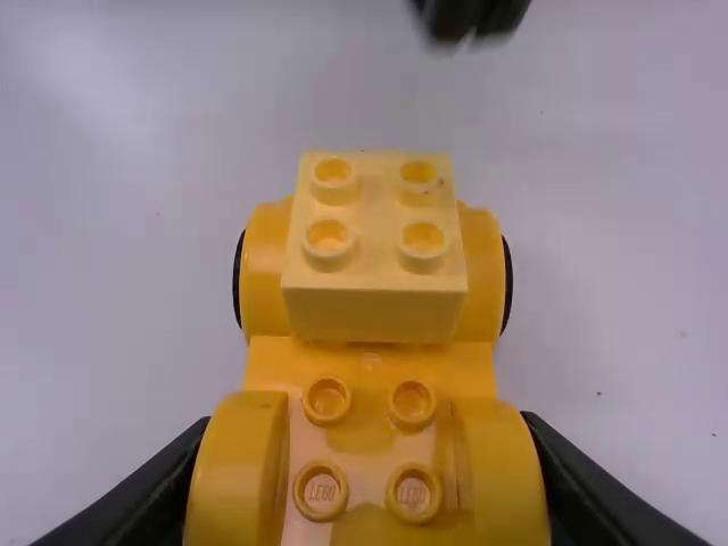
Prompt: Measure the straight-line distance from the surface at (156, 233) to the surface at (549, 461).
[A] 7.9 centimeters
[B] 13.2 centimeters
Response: [B] 13.2 centimeters

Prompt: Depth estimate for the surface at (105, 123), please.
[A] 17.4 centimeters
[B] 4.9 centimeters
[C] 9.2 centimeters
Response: [A] 17.4 centimeters

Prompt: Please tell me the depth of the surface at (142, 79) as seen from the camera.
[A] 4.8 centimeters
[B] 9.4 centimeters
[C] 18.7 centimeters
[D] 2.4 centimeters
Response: [C] 18.7 centimeters

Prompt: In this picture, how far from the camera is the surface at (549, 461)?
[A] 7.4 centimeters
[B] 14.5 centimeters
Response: [A] 7.4 centimeters

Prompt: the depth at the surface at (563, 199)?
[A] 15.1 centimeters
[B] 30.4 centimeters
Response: [A] 15.1 centimeters

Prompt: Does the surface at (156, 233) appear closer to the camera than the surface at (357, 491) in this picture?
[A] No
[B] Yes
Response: [A] No

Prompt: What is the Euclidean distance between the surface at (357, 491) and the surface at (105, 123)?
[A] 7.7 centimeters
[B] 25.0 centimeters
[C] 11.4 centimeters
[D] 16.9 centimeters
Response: [D] 16.9 centimeters

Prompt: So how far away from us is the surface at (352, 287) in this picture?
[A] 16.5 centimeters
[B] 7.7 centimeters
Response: [B] 7.7 centimeters

